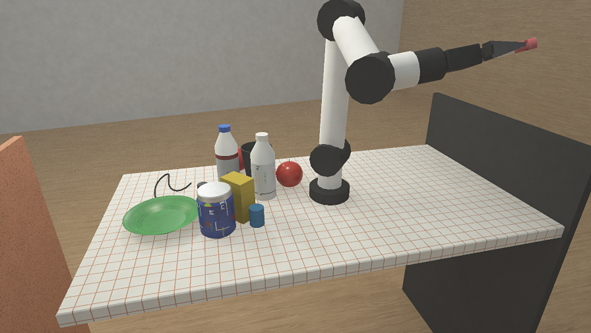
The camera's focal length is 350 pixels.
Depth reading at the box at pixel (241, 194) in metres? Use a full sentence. The distance from the camera to the box at pixel (241, 194) is 0.747 m.
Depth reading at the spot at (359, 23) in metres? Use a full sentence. The distance from the camera to the spot at (359, 23) is 0.660 m.
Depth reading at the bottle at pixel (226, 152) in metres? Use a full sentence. The distance from the camera to the bottle at pixel (226, 152) is 0.872 m.
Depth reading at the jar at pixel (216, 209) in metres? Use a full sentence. The distance from the camera to the jar at pixel (216, 209) is 0.696 m.
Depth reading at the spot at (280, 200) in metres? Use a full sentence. The distance from the camera to the spot at (280, 200) is 0.877 m.
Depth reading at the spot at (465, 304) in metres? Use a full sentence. The distance from the camera to the spot at (465, 304) is 1.122 m.
